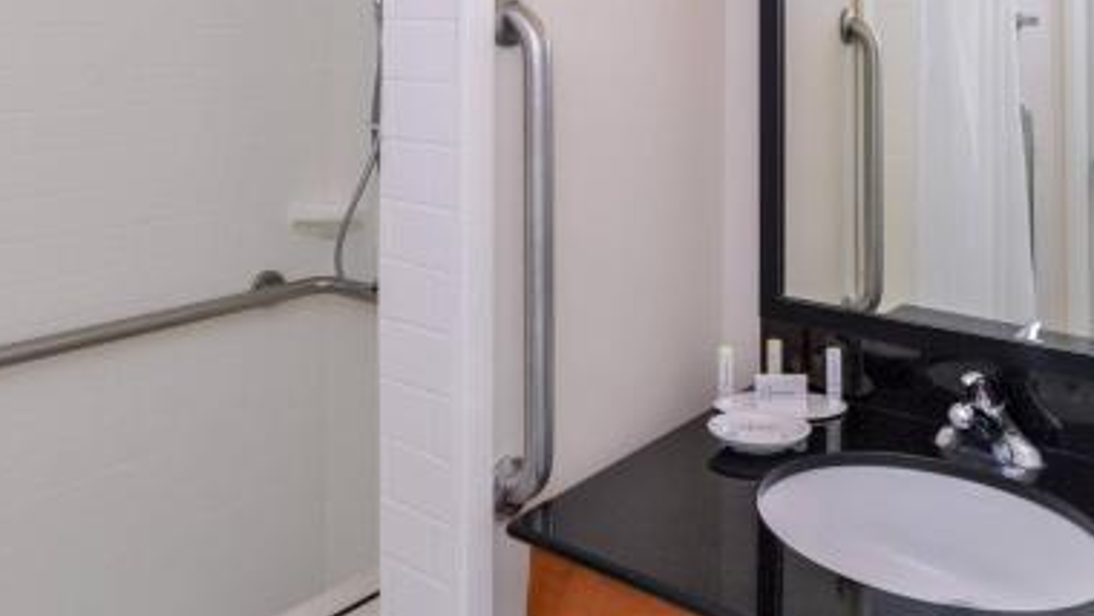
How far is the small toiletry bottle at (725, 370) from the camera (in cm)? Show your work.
Endpoints: (725, 343), (725, 396)
Real span ≈ 7.6 cm
Apparent span = 396 - 343 = 53 px
Focal length ≈ 940 px
Depth = focal length * real span / apparent span = 940 * 7.6 / 53 = 134.8 cm
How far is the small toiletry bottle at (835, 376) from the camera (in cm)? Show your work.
Endpoints: (833, 345), (834, 400)
Real span ≈ 7.9 cm
Apparent span = sqrt((834 - 833)^2 + (400 - 345)^2) = 55 px
Depth = focal length * real span / apparent span = 940 * 7.9 / 55 = 135.0 cm
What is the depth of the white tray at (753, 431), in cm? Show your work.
Endpoints: (706, 426), (811, 432)
Real span ≈ 13.8 cm
Apparent span = sqrt((811 - 706)^2 + (432 - 426)^2) = 105 px
Depth = focal length * real span / apparent span = 940 * 13.8 / 105 = 123.5 cm
